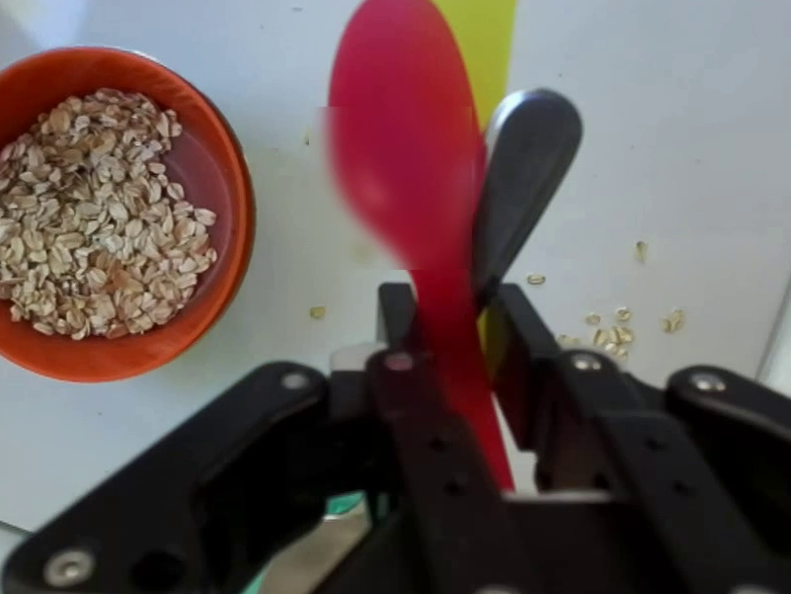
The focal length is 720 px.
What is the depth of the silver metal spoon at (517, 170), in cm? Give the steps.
True size ≈ 4.1 cm
Opposite edges: (473, 259), (556, 92)
Size in the image = √((556 - 473)² + (259 - 92)²) = 186 px
Distance from the camera = focal length · true size / size in the image = 720 · 4.1 / 186 = 15.9 cm
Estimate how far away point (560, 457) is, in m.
0.122
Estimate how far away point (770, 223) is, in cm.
38.8
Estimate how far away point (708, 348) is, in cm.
38.2
